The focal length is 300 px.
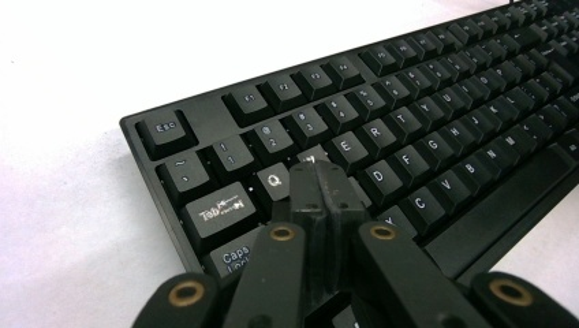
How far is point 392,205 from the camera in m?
0.12

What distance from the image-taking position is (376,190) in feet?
0.40

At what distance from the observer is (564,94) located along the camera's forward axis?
192mm

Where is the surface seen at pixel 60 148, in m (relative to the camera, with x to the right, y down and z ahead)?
(-0.097, -0.006, 0.125)

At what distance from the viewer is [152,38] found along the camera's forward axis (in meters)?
0.17

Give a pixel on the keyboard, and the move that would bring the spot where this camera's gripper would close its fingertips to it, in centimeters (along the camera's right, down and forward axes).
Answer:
[422,129], offset (5.6, -2.4, 3.3)

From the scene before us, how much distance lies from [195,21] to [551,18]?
11.15 inches

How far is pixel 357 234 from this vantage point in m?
0.07

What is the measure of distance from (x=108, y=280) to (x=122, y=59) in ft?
0.37

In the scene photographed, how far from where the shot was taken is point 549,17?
0.809 ft

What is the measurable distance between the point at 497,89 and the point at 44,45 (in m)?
0.25

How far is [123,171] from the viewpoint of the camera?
12.6 centimetres

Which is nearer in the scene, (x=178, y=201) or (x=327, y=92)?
(x=178, y=201)

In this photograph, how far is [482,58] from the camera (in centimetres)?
18.7

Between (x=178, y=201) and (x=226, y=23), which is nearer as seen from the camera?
(x=178, y=201)

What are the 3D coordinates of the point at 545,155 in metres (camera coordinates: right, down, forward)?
(0.138, -0.004, 0.158)

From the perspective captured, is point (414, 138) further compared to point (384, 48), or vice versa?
point (384, 48)

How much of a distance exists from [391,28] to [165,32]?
162 millimetres
